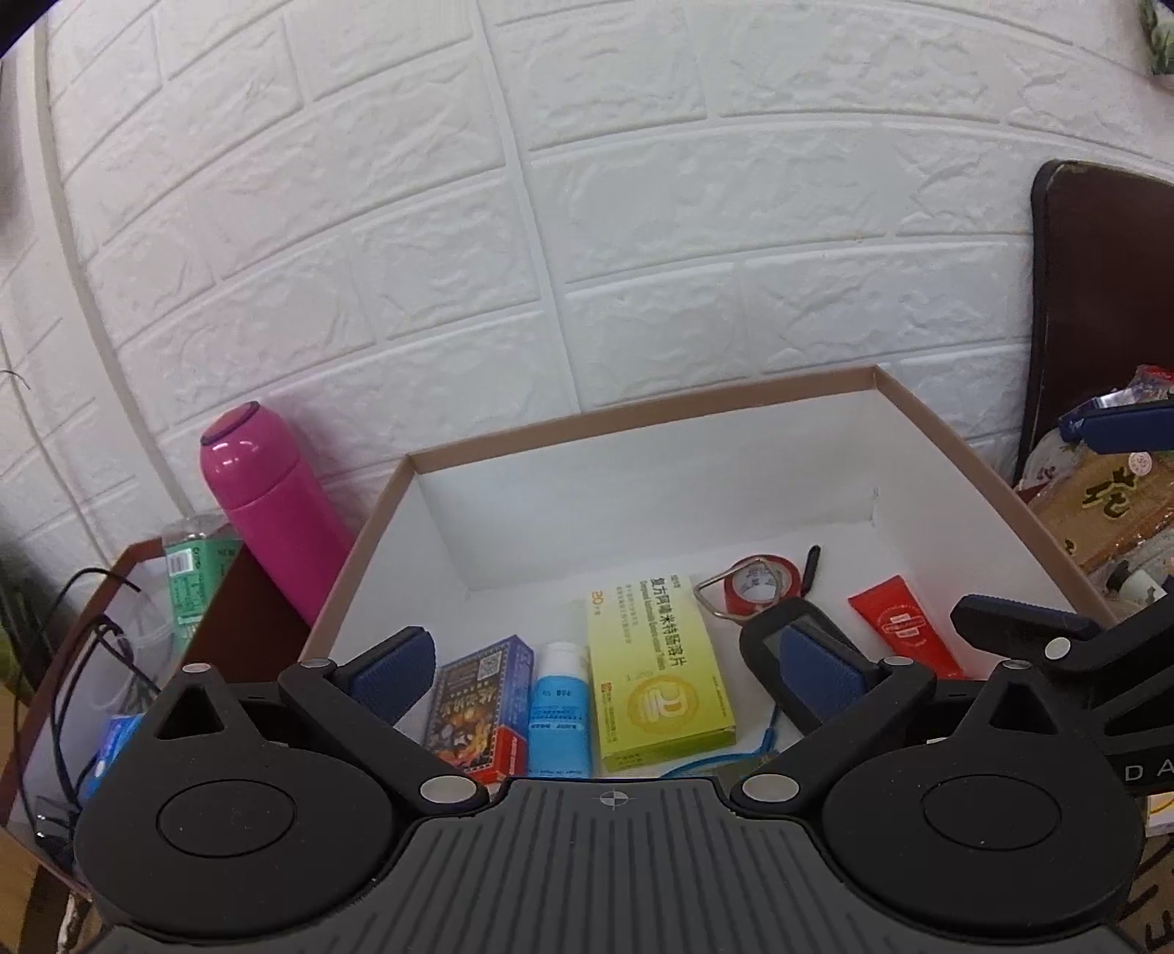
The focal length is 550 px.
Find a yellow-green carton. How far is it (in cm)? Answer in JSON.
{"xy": [662, 704], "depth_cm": 25.6}
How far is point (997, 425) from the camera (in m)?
0.330
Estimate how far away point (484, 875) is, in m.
0.046
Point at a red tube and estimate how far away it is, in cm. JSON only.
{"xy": [890, 607], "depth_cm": 28.2}
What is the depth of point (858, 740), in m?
0.070
